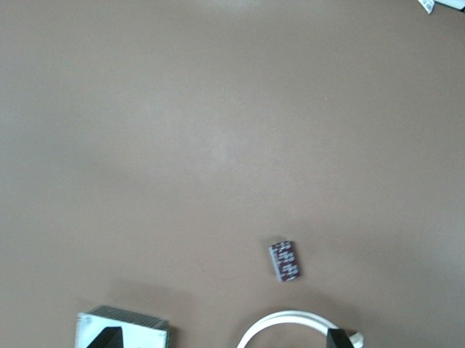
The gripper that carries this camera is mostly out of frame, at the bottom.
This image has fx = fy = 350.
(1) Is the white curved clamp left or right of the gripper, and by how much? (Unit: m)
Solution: right 0.097
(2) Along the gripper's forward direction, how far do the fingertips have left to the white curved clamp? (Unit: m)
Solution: 0.260
